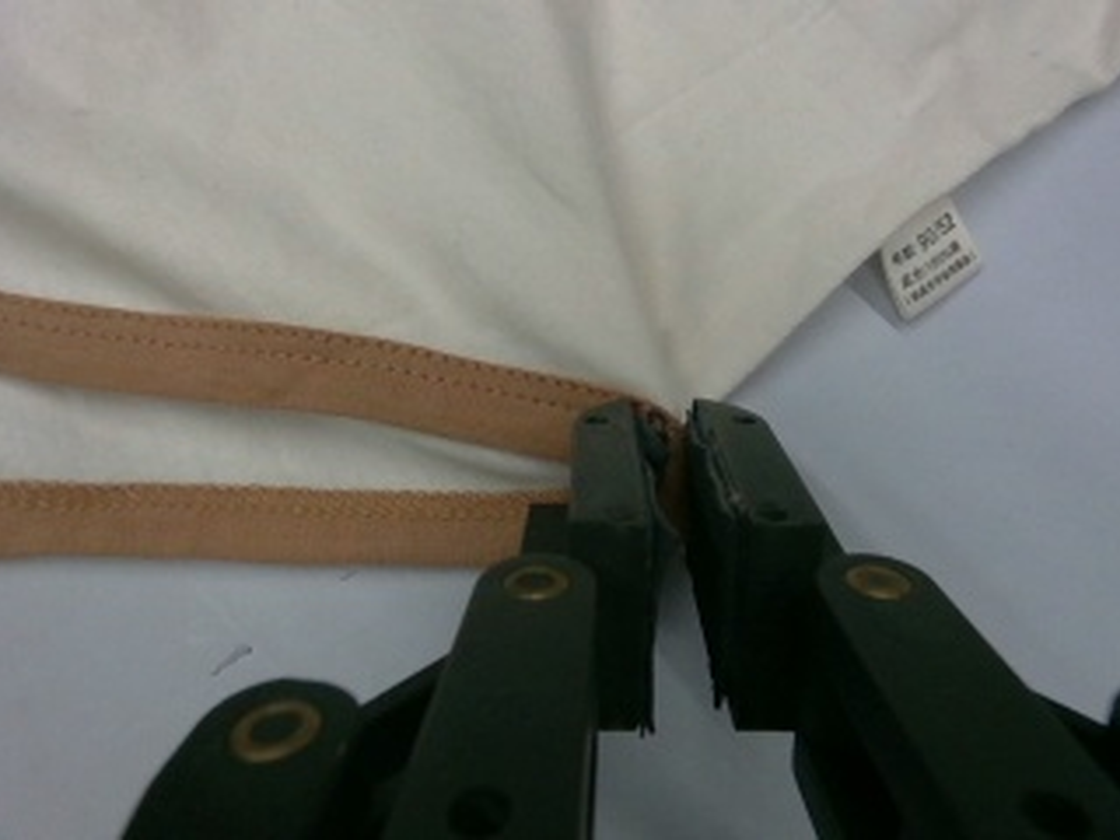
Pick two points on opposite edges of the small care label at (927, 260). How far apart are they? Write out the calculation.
Physical size ≈ 1.7 cm
Opposite edges: (903, 228), (951, 293)
Size in the image = √((951 - 903)² + (293 - 228)²) = 81 px
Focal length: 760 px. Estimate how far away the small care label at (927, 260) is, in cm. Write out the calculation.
Depth = focal length · physical size / size in the image = 760 · 1.7 / 81 = 16.0 cm
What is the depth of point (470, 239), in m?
0.133
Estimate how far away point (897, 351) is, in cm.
15.9
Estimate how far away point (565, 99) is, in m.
0.142
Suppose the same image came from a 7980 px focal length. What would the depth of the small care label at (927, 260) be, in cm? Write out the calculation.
Depth = focal length · physical size / size in the image = 7980 · 1.7 / 81 = 167.5 cm
